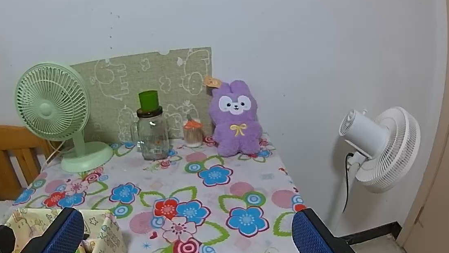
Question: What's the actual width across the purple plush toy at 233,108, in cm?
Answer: 12.0 centimeters wide.

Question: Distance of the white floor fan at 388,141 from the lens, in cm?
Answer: Maybe 58.0 centimeters.

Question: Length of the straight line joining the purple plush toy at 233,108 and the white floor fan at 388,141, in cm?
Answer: It's about 49.6 centimeters.

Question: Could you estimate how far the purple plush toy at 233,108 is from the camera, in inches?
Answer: The purple plush toy at 233,108 sits about 26.6 inches away.

